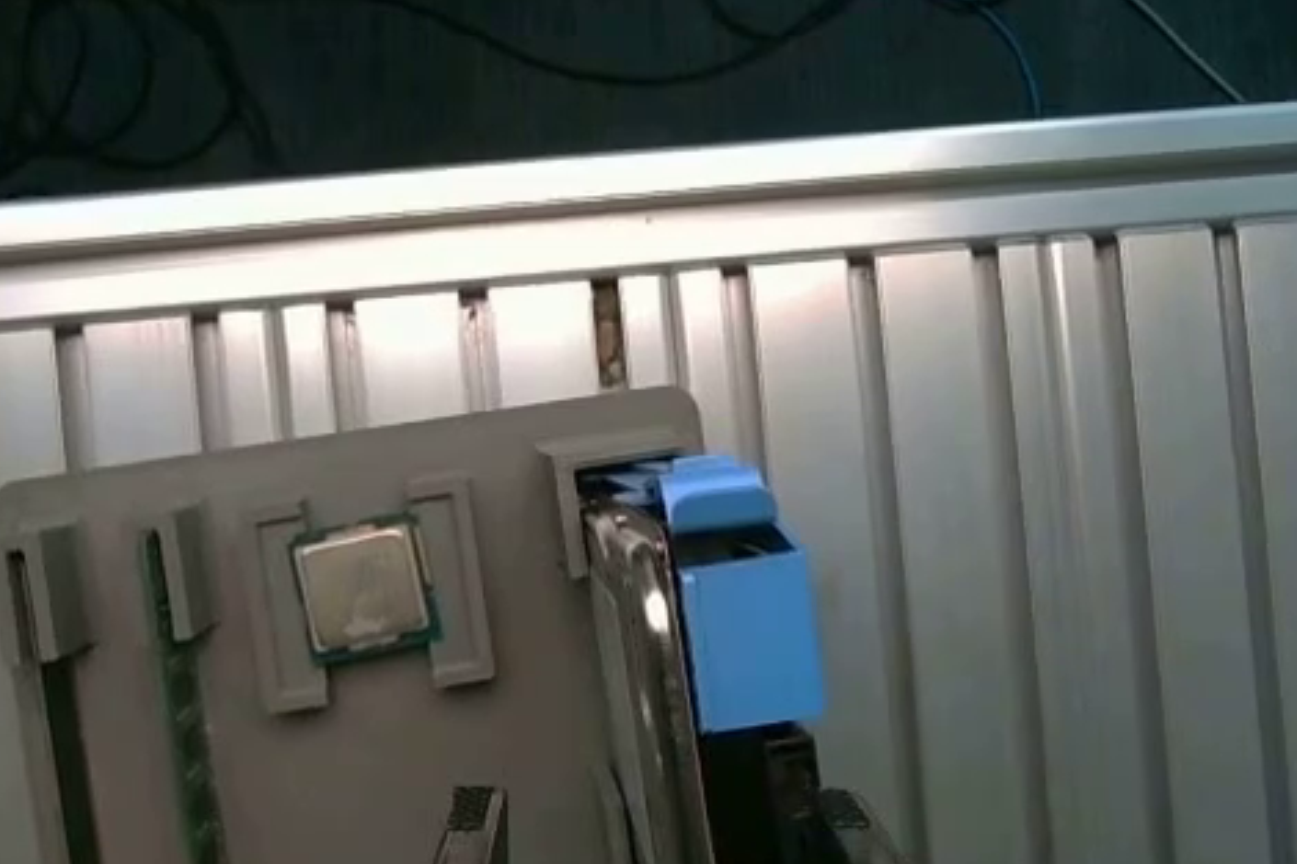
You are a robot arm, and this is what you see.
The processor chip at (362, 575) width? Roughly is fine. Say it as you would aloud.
three centimetres
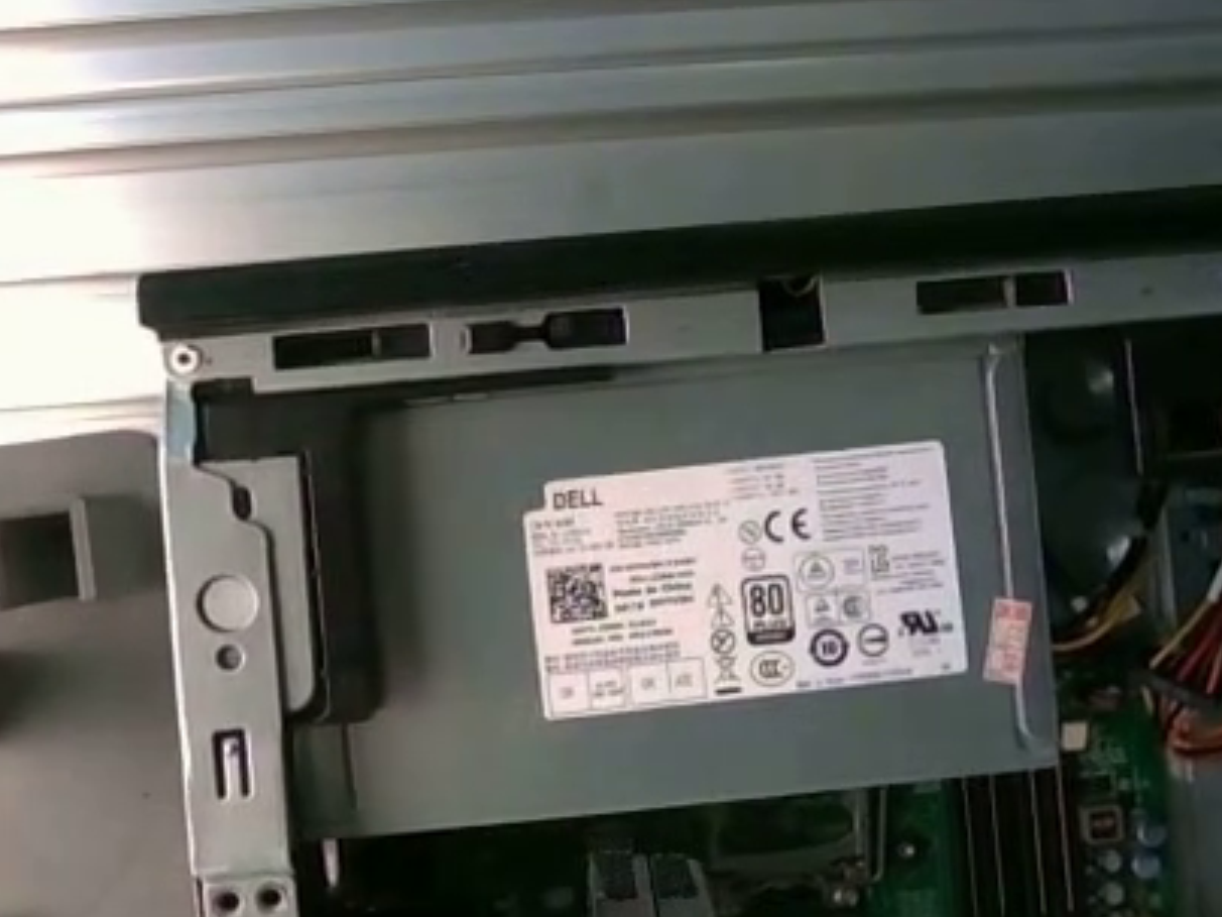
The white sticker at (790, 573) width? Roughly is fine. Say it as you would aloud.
four centimetres
